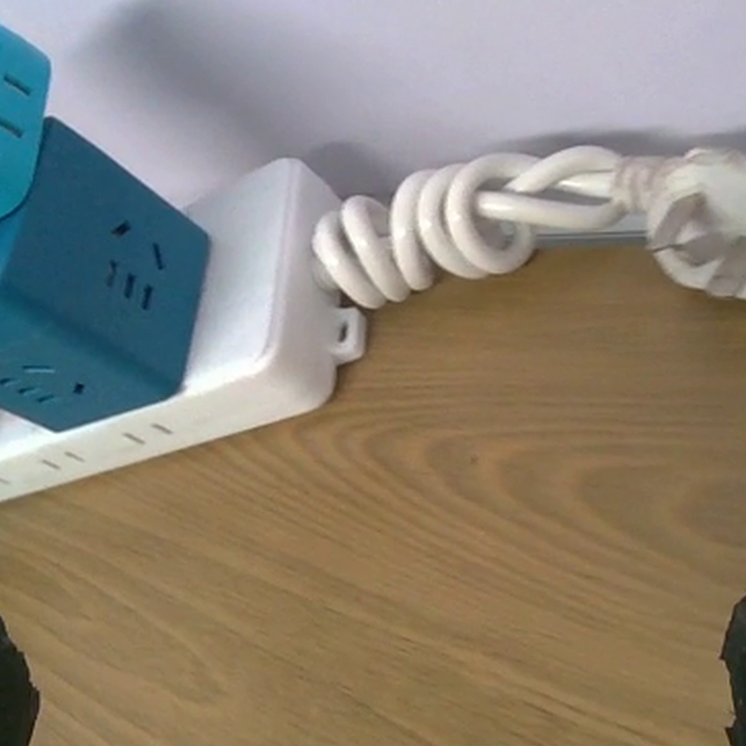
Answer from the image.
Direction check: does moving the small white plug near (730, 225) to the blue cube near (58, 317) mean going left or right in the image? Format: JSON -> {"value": "left"}
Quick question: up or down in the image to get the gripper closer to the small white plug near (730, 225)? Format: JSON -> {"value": "up"}
